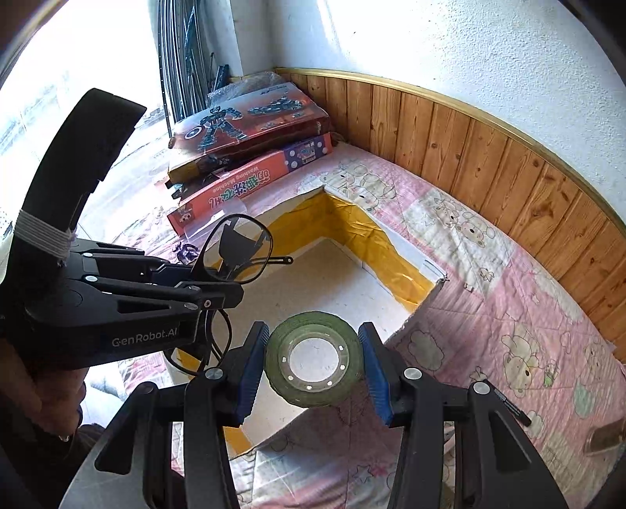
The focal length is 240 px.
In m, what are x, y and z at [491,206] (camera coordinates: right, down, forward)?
(0.408, -0.135, 0.428)

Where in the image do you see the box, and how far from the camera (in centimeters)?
(395, 251), 29.9 centimeters

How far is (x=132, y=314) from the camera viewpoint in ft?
0.24

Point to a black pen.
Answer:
(509, 403)

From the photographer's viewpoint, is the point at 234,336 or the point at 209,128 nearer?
the point at 234,336

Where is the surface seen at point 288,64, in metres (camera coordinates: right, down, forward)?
(-0.085, -0.710, 0.628)

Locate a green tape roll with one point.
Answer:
(315, 358)

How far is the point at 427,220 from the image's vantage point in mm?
449

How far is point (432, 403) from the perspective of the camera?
61 millimetres

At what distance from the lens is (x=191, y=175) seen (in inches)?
20.52

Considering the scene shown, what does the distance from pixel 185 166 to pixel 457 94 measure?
25.51 inches

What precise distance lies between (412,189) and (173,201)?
0.55 metres

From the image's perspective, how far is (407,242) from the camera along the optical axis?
0.895 ft

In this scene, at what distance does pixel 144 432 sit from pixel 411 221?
1.653 feet

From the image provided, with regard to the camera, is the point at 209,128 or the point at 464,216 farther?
the point at 209,128

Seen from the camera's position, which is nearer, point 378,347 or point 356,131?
point 378,347

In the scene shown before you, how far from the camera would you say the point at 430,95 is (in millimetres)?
386

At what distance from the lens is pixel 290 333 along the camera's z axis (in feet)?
0.38

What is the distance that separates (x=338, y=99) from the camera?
1.957ft

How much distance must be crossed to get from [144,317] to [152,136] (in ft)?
15.97
